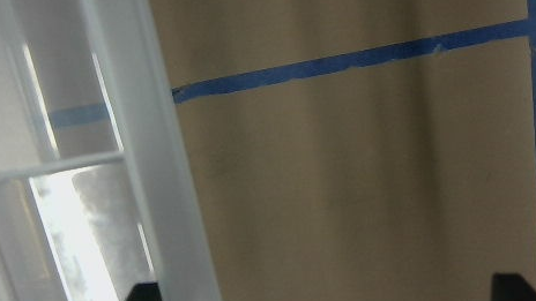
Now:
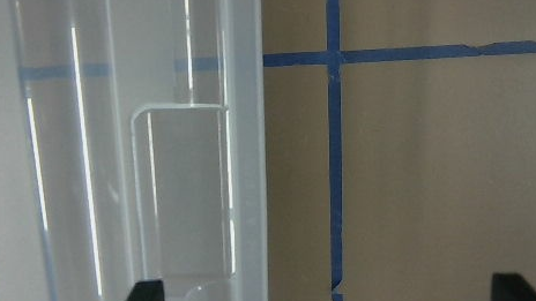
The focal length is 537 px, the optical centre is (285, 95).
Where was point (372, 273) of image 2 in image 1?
out of view
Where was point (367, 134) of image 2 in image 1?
out of view
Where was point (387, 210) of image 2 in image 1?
out of view
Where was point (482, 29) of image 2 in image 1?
out of view
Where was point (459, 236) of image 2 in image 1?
out of view
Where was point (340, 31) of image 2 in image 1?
out of view
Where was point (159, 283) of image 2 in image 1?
on the gripper
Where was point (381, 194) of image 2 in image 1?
out of view
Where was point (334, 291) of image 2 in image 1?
out of view
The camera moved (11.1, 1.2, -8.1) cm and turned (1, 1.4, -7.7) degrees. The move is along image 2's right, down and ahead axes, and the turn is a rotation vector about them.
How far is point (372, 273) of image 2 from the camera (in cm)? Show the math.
Same point in image 1: out of view, so can't triangulate
Depth ≈ 45.9 cm
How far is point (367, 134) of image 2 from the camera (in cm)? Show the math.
Same point in image 1: out of view, so can't triangulate
Depth ≈ 42.7 cm
